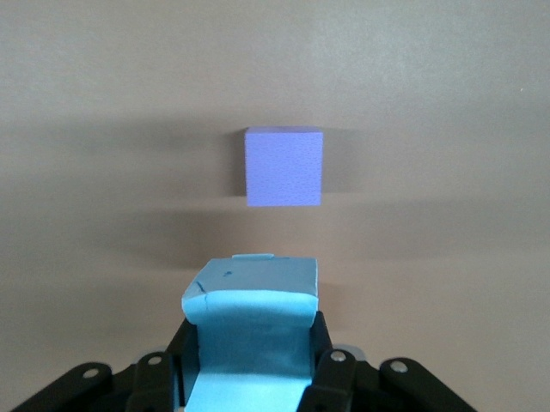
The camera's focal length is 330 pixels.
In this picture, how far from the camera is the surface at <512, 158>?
Depth: 32.3 cm.

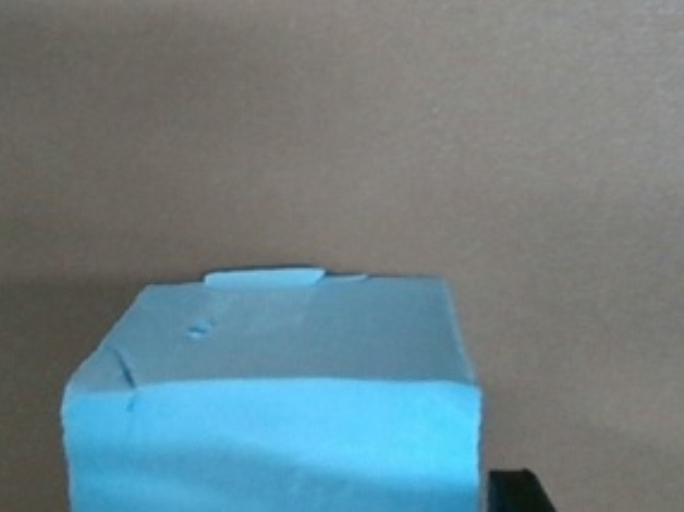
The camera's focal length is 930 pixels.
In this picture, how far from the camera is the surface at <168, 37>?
Depth: 17.7 cm.

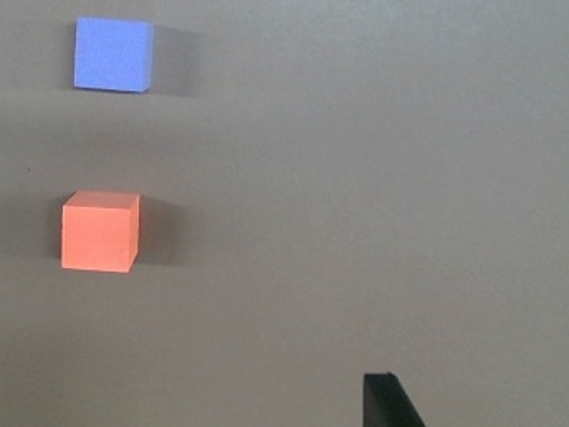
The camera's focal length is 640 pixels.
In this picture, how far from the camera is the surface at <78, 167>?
Depth: 61.3 cm.

